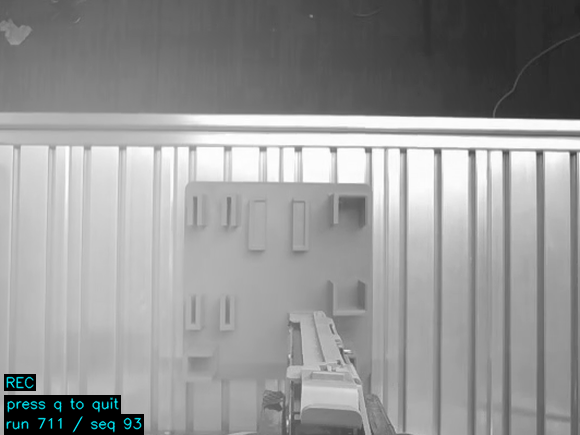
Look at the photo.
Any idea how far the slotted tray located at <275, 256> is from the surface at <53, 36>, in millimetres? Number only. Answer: 1269
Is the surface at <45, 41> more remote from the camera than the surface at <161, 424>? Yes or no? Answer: Yes
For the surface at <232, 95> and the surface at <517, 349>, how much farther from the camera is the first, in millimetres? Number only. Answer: 854
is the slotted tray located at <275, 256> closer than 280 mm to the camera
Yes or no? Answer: No
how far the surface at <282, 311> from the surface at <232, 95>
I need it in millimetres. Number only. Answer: 1004
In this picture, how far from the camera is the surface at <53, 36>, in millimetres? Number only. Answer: 1338
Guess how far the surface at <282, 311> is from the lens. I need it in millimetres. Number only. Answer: 472
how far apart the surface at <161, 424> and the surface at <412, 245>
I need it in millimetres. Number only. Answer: 346
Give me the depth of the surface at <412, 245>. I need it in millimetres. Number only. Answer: 488
